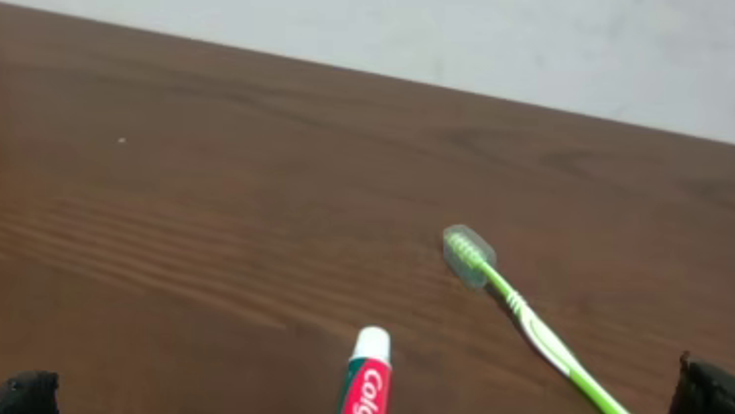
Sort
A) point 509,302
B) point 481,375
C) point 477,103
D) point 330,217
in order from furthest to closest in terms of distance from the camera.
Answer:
1. point 477,103
2. point 330,217
3. point 509,302
4. point 481,375

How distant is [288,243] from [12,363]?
160mm

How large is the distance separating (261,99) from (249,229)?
188 mm

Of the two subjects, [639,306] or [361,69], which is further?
[361,69]

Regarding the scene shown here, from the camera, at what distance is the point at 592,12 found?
1.807ft

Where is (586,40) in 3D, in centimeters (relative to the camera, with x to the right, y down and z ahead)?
(19.4, -14.8, 56.5)

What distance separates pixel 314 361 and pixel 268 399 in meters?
0.03

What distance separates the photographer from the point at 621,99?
58.8 centimetres

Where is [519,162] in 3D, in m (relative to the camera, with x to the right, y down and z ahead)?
(0.121, -0.036, 0.511)

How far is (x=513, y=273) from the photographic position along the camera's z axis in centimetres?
39.5

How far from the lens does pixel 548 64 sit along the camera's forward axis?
23.00 inches

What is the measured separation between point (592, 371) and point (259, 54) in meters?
0.45

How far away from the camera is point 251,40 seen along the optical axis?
24.89 inches

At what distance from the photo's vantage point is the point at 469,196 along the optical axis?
1.510ft

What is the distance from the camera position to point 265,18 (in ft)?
2.02

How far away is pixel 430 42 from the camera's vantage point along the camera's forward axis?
595 millimetres

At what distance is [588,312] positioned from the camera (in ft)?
1.22

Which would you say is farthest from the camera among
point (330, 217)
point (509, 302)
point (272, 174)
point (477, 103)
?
point (477, 103)

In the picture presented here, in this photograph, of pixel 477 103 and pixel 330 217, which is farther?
pixel 477 103

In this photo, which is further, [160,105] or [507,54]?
[507,54]

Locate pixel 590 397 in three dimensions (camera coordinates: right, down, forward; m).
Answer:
(0.107, 0.091, 0.315)

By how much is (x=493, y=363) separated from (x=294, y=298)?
0.11 metres

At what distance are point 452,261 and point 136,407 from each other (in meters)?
0.19
